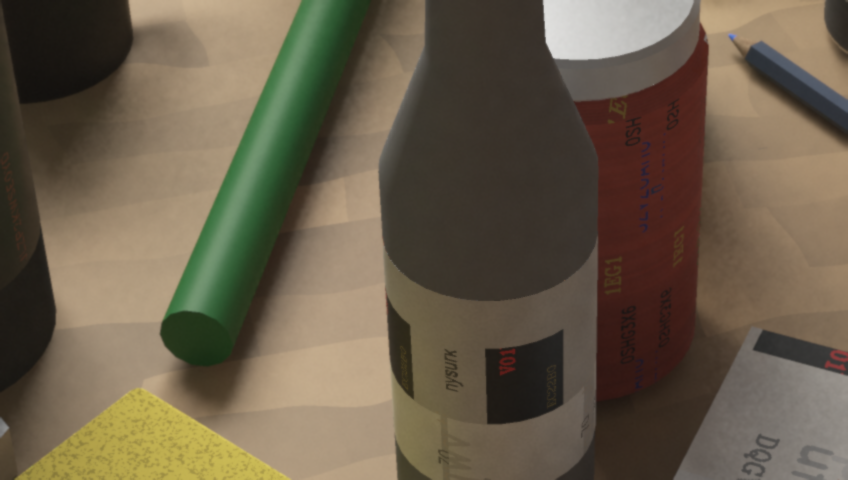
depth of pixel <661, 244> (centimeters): 74.4
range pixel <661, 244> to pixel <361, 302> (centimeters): 12.6
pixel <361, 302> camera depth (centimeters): 82.5
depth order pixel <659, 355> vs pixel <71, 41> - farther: pixel <71, 41>
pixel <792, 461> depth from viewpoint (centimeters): 71.8
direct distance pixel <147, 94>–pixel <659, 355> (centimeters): 24.9
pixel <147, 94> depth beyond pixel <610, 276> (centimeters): 17.7
